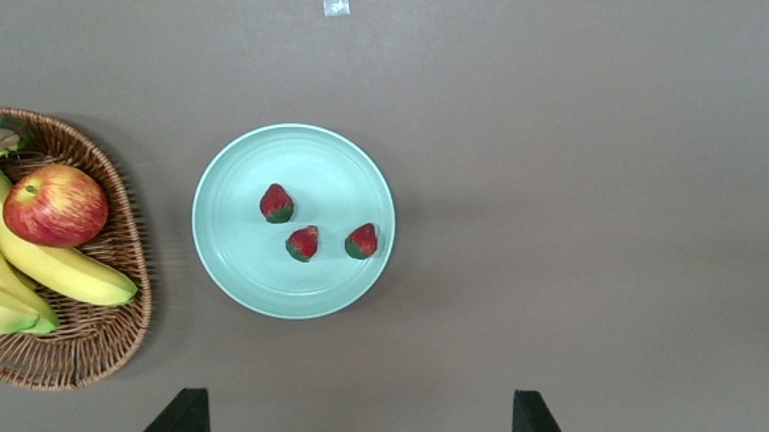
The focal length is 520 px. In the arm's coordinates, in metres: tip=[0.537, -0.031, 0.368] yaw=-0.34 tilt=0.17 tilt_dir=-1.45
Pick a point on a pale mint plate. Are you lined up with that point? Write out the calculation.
Pale mint plate: pixel (340, 191)
Where the gripper would land: (357, 183)
Offset right in the picture ≈ -0.019 m
Offset up in the picture ≈ -0.008 m
Picture right, in the arm's axes = (cos(yaw), sin(yaw)) = (cos(-0.34), sin(-0.34)) = (0.943, -0.333)
Picture up, in the arm's axes = (-sin(yaw), cos(yaw)) = (0.333, 0.943)
Move = offset right × picture right + offset up × picture up = -0.019 × (0.943, -0.333) + (-0.008) × (0.333, 0.943) = (-0.021, -0.001) m
Target = tip + move = (0.537, -0.031) + (-0.021, -0.001) = (0.516, -0.032) m
Length of the move = √((-0.021)² + (-0.001)²) = 0.021 m
Lined up (within 0.02 m)? 0.021 ≥ 0.02, so no
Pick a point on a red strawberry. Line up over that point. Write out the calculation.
Red strawberry: pixel (277, 204)
Where the gripper would land: (357, 183)
Offset right in the picture ≈ -0.078 m
Offset up in the picture ≈ -0.014 m
Picture right, in the arm's axes = (cos(yaw), sin(yaw)) = (cos(-0.34), sin(-0.34)) = (0.943, -0.333)
Picture up, in the arm's axes = (-sin(yaw), cos(yaw)) = (0.333, 0.943)
Move = offset right × picture right + offset up × picture up = -0.078 × (0.943, -0.333) + (-0.014) × (0.333, 0.943) = (-0.078, 0.013) m
Target = tip + move = (0.537, -0.031) + (-0.078, 0.013) = (0.459, -0.018) m
Length of the move = √((-0.078)² + 0.013²) = 0.079 m
Lined up to begin with (within 0.02 m)? 0.079 ≥ 0.02, so no
